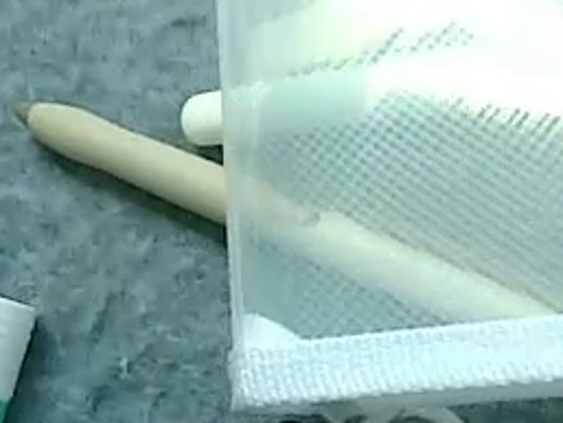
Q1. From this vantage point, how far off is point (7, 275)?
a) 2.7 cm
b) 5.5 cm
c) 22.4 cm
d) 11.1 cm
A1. c

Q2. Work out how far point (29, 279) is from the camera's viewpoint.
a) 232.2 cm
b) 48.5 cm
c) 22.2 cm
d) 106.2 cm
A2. c

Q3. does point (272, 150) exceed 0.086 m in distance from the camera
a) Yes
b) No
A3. a

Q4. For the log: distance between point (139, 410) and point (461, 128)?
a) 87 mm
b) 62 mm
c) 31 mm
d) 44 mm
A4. a

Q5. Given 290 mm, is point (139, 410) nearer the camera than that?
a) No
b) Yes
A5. b

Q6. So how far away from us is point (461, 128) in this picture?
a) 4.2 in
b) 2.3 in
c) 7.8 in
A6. c

